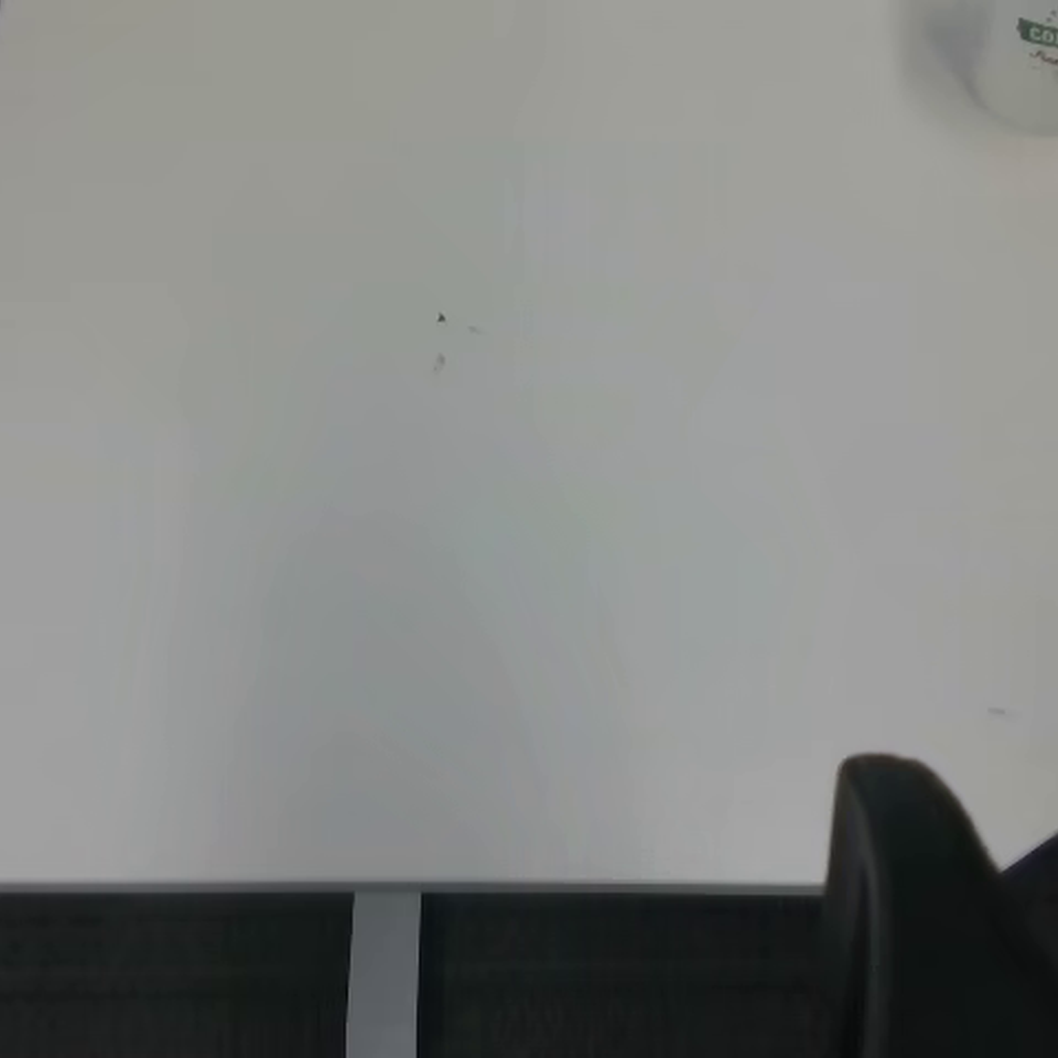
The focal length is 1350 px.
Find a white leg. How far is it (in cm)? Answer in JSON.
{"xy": [384, 981], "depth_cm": 121.7}
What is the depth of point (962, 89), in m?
0.609
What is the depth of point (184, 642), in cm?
50.1
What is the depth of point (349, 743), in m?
0.483
